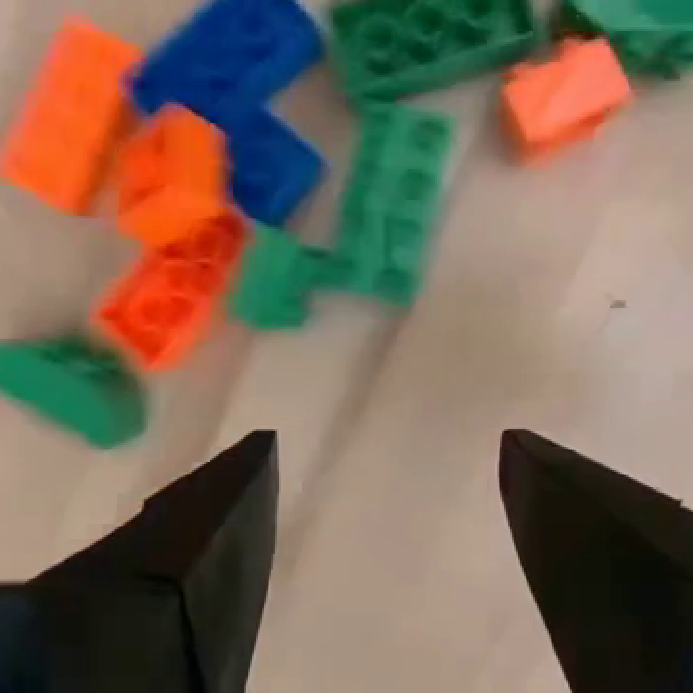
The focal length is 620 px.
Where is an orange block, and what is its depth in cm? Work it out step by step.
Position in the image: (70, 124)
Endpoints: (37, 195), (114, 38)
Size in the image = √((114 - 37)² + (195 - 38)²) = 175 px
Physical size ≈ 6.5 cm
Distance = focal length · physical size / size in the image = 620 · 6.5 / 175 = 23.0 cm
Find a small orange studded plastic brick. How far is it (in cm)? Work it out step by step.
Position in the image: (172, 162)
Endpoints: (120, 176), (228, 176)
Size in the image = 228 - 120 = 108 px
Physical size ≈ 3.6 cm
Distance = focal length · physical size / size in the image = 620 · 3.6 / 108 = 20.7 cm
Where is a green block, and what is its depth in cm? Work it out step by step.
Position in the image: (56, 374)
Endpoints: (0, 343), (145, 422)
Size in the image = √((145 - 0)² + (422 - 343)²) = 165 px
Physical size ≈ 6.1 cm
Distance = focal length · physical size / size in the image = 620 · 6.1 / 165 = 22.9 cm
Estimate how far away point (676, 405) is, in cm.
22.0
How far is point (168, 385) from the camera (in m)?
0.251
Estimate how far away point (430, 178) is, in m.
0.209
